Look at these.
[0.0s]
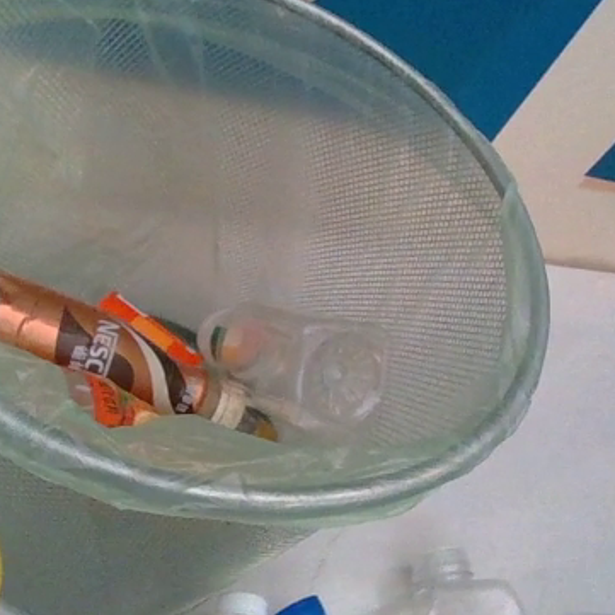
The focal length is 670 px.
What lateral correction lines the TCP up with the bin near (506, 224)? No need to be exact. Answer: right: 78 millimeters
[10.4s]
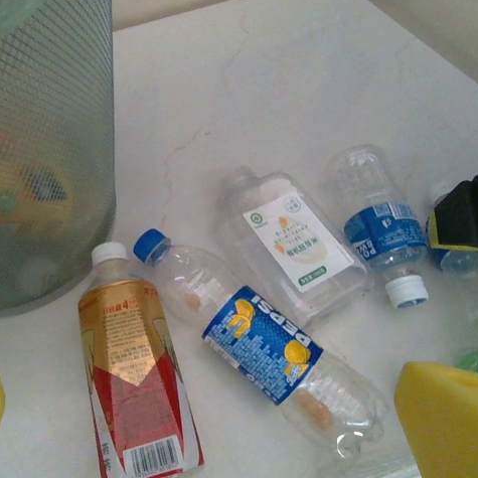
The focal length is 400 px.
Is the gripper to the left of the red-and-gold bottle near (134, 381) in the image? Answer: no
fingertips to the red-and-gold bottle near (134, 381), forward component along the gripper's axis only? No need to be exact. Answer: about 125 millimeters
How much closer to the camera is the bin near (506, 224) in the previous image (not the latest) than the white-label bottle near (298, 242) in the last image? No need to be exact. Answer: 52 millimeters
